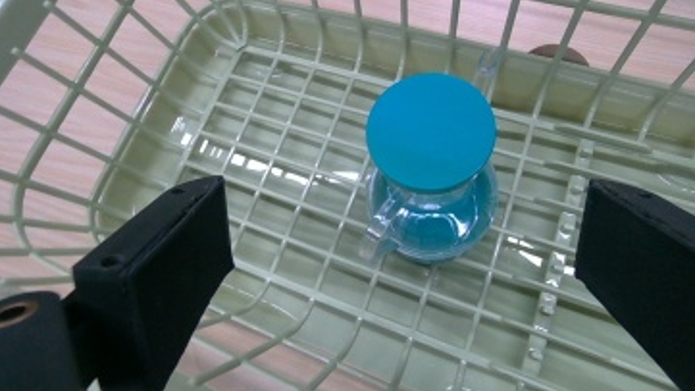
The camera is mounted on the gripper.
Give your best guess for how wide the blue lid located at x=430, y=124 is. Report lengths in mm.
41
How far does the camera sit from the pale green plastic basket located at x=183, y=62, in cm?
29.5
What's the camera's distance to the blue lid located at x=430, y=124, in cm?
13.9
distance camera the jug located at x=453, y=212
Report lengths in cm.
17.4
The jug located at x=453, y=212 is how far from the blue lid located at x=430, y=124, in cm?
5.0
